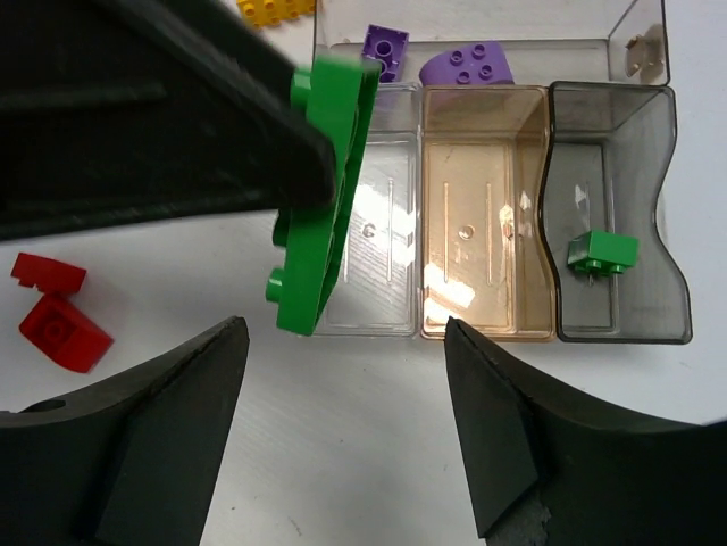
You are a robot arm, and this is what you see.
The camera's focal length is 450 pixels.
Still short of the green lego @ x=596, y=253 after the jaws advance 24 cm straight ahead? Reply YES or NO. NO.
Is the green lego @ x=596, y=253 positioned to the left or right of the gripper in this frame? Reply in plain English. To center on the green lego @ x=596, y=253, the arm must translate right.
